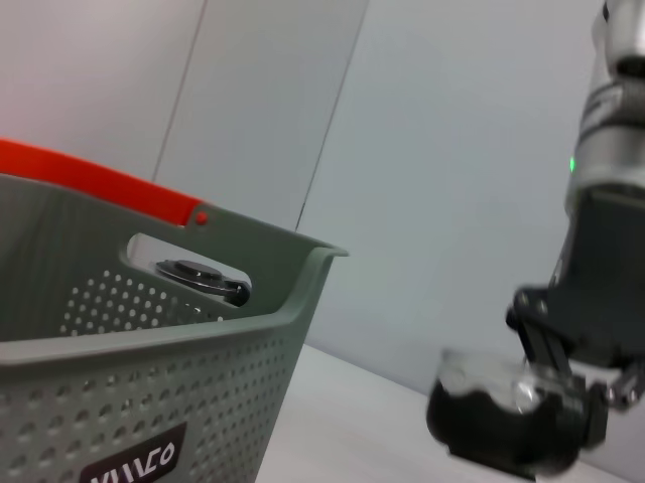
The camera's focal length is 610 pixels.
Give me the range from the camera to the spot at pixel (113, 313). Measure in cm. about 45.4 cm
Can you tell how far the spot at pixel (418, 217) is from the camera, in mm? about 911 mm
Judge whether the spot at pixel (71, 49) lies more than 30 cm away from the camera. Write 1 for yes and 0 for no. 1
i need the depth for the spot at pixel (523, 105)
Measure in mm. about 864 mm
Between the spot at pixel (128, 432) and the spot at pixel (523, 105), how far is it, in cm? about 78.2 cm
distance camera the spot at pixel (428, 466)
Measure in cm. about 61.1 cm
